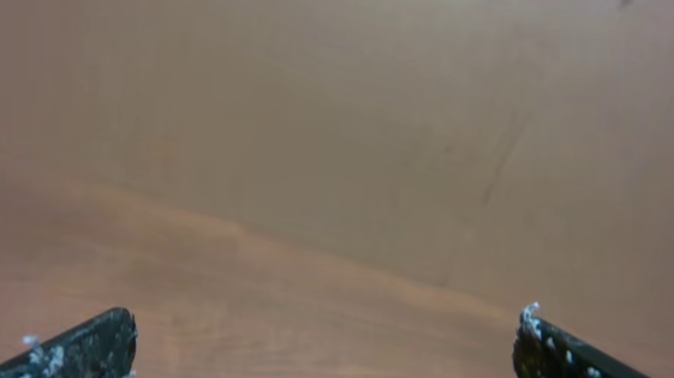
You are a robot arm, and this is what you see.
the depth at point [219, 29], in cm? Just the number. 56.5
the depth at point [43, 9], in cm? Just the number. 54.9
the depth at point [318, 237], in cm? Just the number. 67.4
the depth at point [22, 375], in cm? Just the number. 6.1
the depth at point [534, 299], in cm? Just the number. 73.0
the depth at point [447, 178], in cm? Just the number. 65.0
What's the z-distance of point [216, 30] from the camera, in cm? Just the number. 56.5
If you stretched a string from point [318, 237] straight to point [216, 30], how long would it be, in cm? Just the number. 36.1
